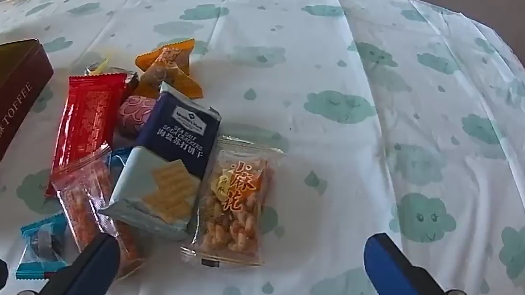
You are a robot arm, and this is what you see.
Pulling the cloud-print cloth at (409, 124) toward the side edge of the photo it's closest to: right or left?
a. right
b. left
-> a. right
When the cloud-print cloth at (409, 124) is dragged toward the photo's centre, which side of it leads, left or right?
a. left
b. right
-> a. left
